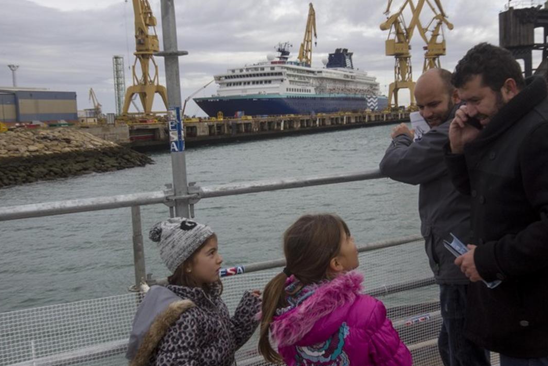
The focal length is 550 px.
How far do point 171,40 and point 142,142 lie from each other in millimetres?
42438

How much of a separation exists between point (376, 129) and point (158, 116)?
33.1m

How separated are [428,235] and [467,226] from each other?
0.61 feet

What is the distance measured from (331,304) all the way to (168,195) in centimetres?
90

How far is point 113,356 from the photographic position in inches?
81.7

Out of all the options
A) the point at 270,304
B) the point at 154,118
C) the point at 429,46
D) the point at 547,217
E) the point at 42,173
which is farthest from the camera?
the point at 429,46

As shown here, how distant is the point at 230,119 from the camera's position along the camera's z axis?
184 ft

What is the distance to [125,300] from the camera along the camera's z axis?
6.83ft

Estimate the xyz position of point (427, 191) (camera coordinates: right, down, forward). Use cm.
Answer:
(63, 3, 224)

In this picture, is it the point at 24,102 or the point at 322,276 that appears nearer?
the point at 322,276

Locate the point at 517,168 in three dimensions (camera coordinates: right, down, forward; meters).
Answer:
(0.73, -0.04, 1.64)

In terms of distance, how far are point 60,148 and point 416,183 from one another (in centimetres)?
3363

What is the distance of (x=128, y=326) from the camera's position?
2.10m

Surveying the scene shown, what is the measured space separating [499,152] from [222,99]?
66.4 metres

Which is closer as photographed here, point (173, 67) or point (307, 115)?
point (173, 67)

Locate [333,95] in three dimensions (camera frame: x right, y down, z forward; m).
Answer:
(8.53, -12.67, 79.22)

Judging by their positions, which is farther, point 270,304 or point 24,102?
point 24,102

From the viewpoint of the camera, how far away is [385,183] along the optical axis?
17950 mm

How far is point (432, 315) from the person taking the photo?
269 cm

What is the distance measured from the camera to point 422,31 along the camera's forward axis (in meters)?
61.1

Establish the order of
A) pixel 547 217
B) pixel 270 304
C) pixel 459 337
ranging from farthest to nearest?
pixel 459 337
pixel 270 304
pixel 547 217

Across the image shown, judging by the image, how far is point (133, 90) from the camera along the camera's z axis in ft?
155

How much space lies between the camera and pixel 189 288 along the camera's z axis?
72.0 inches
